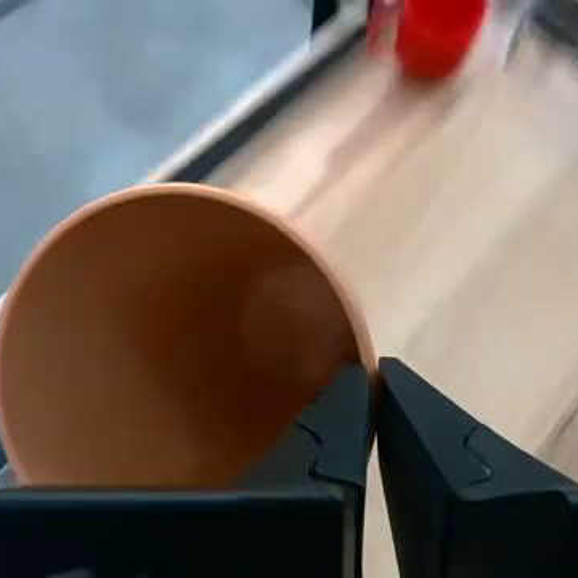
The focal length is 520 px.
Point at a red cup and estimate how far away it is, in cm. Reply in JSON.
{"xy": [435, 63], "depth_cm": 54.6}
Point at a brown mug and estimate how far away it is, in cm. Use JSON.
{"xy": [183, 326], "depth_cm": 15.3}
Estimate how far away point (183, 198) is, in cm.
10.7
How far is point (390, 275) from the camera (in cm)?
50.6
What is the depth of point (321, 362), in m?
0.171
